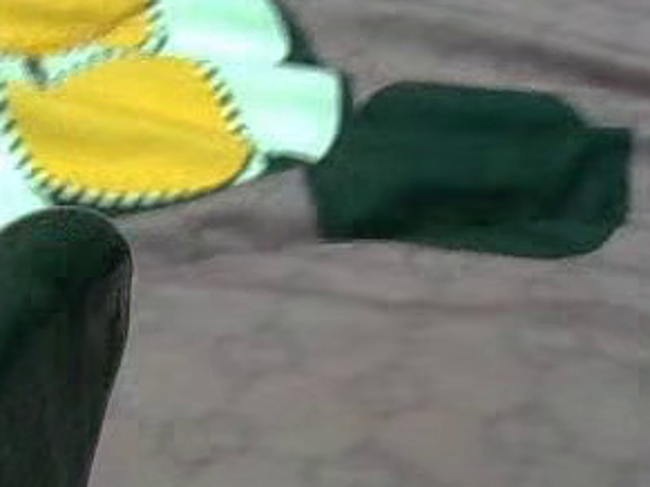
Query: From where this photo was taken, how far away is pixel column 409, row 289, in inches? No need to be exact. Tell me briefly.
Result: The camera depth at pixel column 409, row 289 is 8 inches.
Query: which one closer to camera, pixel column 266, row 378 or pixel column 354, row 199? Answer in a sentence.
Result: Checking pixel column 266, row 378 against pixel column 354, row 199, the one with less depth is pixel column 266, row 378.
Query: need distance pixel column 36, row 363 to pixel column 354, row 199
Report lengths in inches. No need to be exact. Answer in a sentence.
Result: The straight-line distance between pixel column 36, row 363 and pixel column 354, row 199 is 6 inches.
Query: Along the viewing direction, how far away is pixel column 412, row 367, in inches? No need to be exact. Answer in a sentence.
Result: From the lens, pixel column 412, row 367 is about 7 inches away.
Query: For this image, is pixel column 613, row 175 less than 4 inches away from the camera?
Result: No
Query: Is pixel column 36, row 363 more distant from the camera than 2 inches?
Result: Yes
